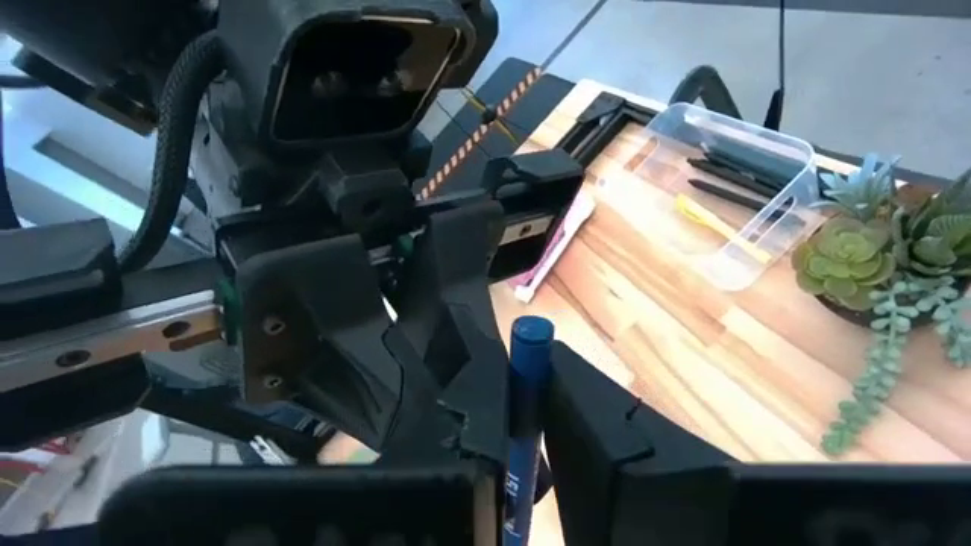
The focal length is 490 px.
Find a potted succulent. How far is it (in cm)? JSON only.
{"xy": [882, 264], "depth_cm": 34.5}
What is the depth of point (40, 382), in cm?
11.5
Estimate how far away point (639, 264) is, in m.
0.580
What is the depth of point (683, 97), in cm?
61.6
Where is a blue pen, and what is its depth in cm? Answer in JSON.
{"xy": [531, 326], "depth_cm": 9.2}
